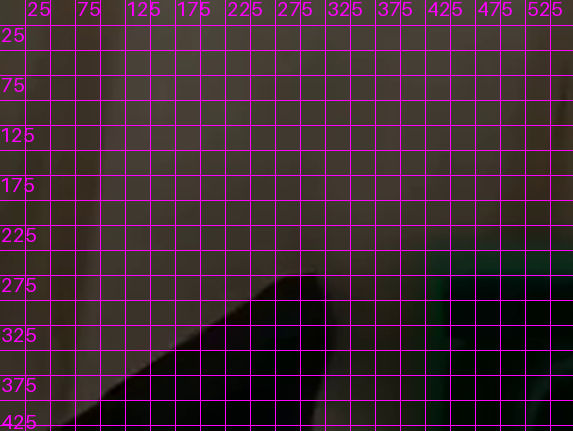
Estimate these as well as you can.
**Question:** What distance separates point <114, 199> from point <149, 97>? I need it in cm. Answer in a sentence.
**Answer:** It comes to 1.2 centimetres.

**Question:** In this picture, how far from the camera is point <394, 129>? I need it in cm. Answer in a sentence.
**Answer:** That's 10.6 centimetres.

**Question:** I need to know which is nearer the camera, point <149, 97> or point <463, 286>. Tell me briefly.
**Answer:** point <463, 286>

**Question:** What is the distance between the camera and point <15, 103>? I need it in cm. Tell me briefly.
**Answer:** 10.9 centimetres.

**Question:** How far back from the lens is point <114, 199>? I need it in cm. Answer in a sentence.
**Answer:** I'd estimate 11.0 centimetres.

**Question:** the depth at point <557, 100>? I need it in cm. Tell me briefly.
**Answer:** Around 10.4 centimetres.

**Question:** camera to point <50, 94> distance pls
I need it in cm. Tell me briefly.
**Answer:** 10.9 centimetres, roughly.

